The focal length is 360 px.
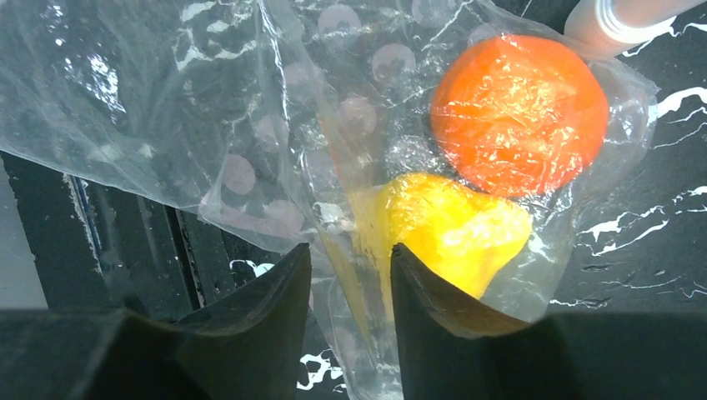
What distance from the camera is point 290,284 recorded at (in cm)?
10.0

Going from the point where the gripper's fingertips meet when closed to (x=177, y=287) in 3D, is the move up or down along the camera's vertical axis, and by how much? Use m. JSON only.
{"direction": "down", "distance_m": 0.043}

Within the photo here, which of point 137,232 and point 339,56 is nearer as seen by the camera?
point 339,56

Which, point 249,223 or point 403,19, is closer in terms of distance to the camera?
point 403,19

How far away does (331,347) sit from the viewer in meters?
0.25

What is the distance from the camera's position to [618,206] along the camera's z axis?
0.686 feet

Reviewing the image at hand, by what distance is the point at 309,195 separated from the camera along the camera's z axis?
0.24 metres

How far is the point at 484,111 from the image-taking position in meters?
0.16

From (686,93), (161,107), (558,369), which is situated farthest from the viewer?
(161,107)

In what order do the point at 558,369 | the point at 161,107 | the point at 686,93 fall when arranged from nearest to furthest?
the point at 558,369 → the point at 686,93 → the point at 161,107

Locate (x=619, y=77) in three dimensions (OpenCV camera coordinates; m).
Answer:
(0.133, -0.064, 0.179)

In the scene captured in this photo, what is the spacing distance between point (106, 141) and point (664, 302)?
1.242 feet

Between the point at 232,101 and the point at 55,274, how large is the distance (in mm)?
195

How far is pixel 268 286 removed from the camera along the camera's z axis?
0.10 m

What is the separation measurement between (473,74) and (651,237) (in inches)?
5.89

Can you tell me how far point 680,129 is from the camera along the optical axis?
0.654 ft

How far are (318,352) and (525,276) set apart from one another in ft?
0.48

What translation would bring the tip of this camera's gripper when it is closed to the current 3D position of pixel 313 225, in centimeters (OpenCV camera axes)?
(-2.5, -0.5, 8.7)

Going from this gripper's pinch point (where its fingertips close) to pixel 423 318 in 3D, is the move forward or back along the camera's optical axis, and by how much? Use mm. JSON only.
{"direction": "back", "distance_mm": 70}

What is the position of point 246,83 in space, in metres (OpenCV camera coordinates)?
(-0.070, -0.078, 0.234)

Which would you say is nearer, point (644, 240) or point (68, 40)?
point (644, 240)

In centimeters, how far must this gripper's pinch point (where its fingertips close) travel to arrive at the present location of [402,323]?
4.6

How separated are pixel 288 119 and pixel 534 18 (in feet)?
0.52

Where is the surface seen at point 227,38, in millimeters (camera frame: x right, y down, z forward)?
(-82, -107, 232)

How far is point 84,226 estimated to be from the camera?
264 mm

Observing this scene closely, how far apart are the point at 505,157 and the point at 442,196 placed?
0.03 meters

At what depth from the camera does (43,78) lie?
0.837 ft
